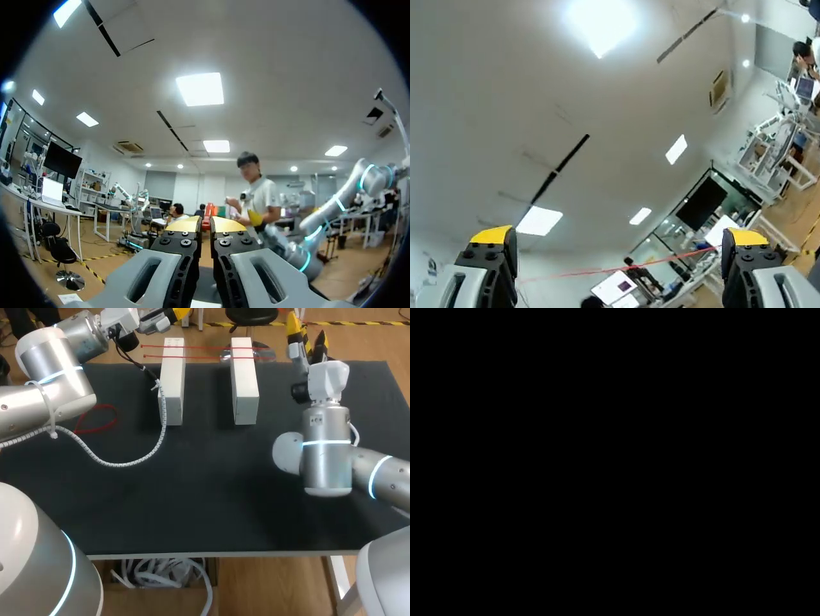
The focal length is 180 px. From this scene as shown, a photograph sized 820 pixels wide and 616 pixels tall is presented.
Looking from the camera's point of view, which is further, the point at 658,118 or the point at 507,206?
the point at 658,118

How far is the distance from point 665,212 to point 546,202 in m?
4.48

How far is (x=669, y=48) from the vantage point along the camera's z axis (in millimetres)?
2017

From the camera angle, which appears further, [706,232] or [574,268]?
[574,268]

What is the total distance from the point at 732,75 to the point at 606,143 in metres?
3.59

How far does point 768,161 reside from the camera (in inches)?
123.88

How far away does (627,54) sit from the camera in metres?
1.77

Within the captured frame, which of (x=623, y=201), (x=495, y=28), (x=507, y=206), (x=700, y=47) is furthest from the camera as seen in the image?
(x=623, y=201)

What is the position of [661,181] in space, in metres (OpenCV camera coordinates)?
(1.064, 0.625, 4.047)

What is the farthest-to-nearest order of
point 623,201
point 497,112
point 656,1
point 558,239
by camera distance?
point 623,201 → point 558,239 → point 656,1 → point 497,112

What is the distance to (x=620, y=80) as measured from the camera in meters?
1.92

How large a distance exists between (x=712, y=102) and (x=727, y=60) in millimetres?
1047

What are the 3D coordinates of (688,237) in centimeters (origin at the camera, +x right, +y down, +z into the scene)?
(123.6, 140.4, 264.7)

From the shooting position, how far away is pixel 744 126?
3.90 metres

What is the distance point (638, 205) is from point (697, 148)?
2.08 meters

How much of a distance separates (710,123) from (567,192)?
3603 mm

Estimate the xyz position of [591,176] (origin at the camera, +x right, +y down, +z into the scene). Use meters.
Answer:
(-0.344, 0.325, 2.562)

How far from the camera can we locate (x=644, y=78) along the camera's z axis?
2097mm

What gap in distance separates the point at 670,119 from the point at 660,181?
64.20 inches

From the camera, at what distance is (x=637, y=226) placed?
4930 mm

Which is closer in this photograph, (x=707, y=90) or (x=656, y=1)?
(x=656, y=1)

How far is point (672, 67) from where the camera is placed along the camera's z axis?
225.7 centimetres

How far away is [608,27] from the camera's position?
1.40 m
